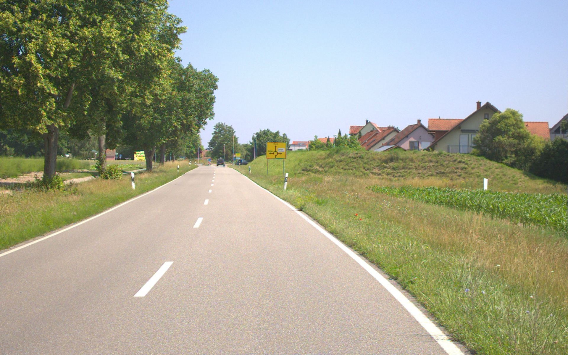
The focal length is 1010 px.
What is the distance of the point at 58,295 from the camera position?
11.6 metres

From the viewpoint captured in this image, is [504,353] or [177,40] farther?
[177,40]

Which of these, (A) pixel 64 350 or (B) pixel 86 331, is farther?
(B) pixel 86 331

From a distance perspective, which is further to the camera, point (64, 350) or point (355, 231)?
point (355, 231)

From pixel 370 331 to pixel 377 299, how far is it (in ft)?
6.84

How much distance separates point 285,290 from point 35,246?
26.7 ft

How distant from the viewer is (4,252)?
56.4ft

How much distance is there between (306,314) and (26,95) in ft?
88.9

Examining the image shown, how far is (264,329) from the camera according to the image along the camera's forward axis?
920 cm

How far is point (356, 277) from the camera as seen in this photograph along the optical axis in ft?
43.7

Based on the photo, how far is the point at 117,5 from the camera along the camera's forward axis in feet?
123

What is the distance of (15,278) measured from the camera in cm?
1346

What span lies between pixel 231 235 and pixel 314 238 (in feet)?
6.11

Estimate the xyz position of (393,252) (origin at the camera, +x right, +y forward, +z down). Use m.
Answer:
(1.66, 15.16, 1.17)

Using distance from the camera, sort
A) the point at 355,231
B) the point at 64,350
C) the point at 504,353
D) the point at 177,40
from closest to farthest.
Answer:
1. the point at 504,353
2. the point at 64,350
3. the point at 355,231
4. the point at 177,40

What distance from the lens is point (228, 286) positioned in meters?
12.4

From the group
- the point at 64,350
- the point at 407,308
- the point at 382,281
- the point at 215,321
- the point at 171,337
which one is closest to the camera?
the point at 64,350

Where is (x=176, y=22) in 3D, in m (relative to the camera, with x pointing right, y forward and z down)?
(-4.08, 39.15, -5.80)

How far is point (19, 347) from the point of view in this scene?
27.8 ft

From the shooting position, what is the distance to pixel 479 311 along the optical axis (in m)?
9.15

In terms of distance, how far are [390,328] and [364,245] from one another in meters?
8.65

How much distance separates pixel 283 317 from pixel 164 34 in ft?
105

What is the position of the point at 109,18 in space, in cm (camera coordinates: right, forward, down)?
(-622, 3648, -557)
